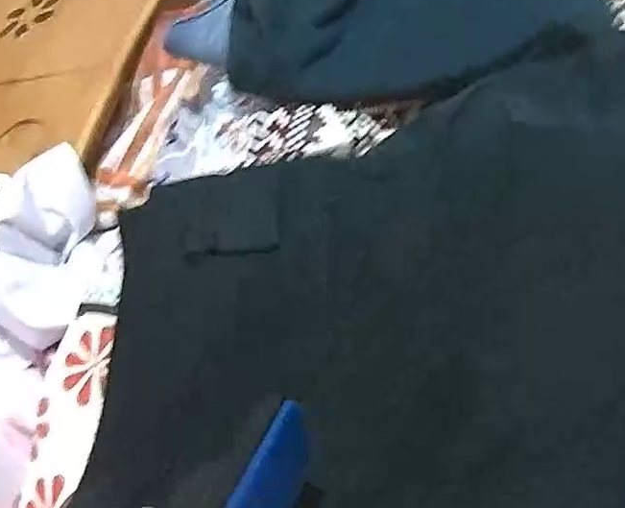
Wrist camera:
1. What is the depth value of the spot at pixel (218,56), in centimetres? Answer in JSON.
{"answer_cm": 38.1}
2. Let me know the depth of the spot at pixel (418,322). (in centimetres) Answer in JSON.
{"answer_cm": 18.5}
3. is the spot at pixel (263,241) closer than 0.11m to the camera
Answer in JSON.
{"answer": false}
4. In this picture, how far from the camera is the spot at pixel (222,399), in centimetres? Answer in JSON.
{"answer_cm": 22.1}
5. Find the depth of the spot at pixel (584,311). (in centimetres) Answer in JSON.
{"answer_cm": 15.5}
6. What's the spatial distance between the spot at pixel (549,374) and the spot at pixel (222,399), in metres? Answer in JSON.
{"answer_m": 0.125}
